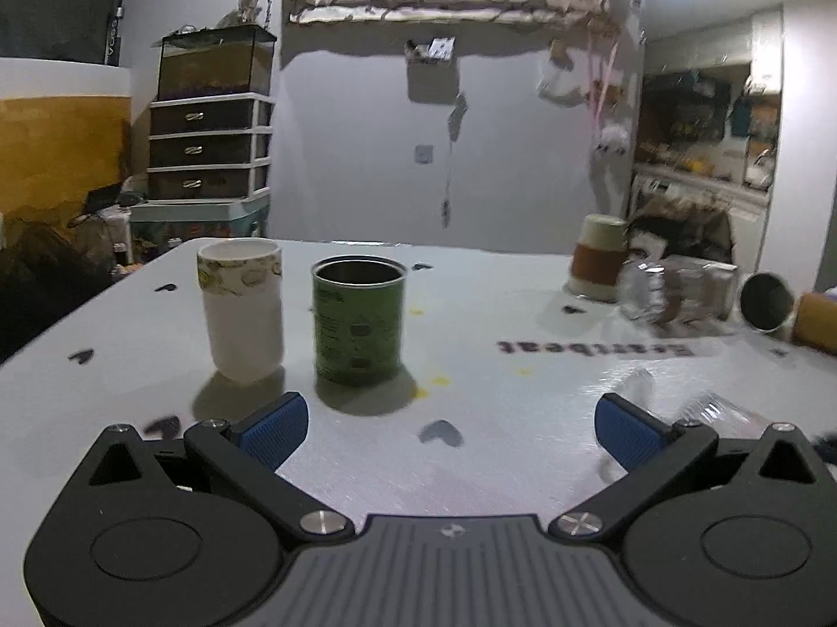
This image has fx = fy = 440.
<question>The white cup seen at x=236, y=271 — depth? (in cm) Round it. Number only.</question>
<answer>27</answer>
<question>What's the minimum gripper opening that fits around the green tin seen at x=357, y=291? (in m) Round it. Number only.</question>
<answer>0.07</answer>
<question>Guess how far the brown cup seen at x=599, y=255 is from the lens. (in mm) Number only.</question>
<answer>534</answer>
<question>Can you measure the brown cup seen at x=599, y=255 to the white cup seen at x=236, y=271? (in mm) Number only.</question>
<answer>428</answer>
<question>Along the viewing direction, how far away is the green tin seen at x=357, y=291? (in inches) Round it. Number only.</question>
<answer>12</answer>
